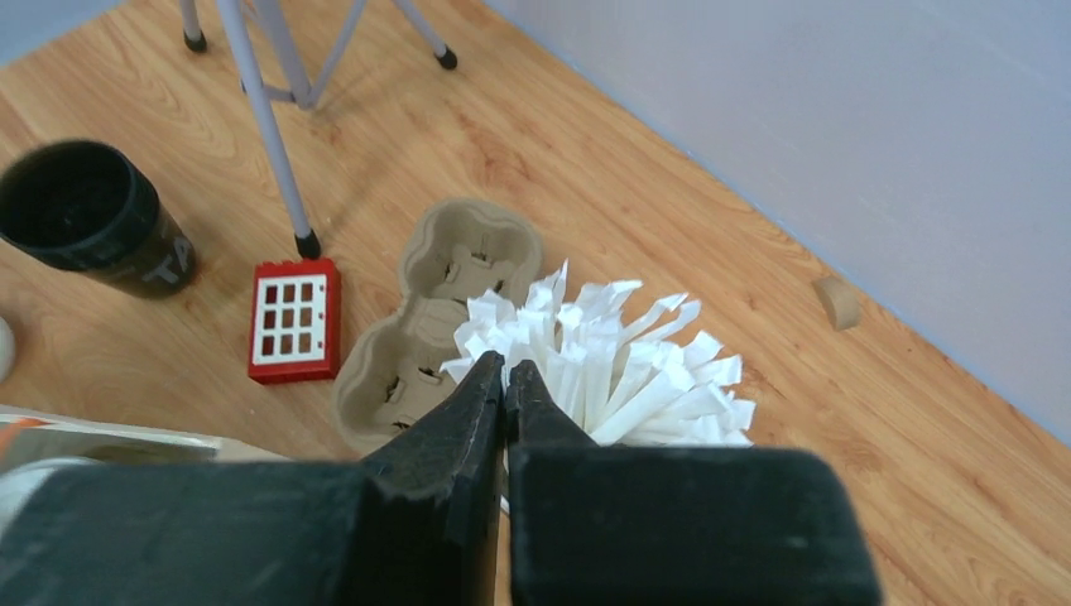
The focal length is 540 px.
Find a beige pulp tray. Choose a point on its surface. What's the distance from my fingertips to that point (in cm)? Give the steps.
Where the fingertips would meet: pixel (508, 365), depth ~ 14.9 cm
Beige pulp tray: pixel (431, 317), depth ~ 40.3 cm
Forward = object depth - fingertip depth = 40.3 - 14.9 = 25.4 cm
Right of the fingertips ~ -6.7 cm
Down from the fingertips ~ -0.5 cm
Total distance = sqrt(forward**2 + right**2 + down**2) = sqrt(25.4**2 + (-6.7)**2 + (-0.5)**2) = 26.3 cm
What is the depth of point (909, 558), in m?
0.439
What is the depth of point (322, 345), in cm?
43.0
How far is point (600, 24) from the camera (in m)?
0.529
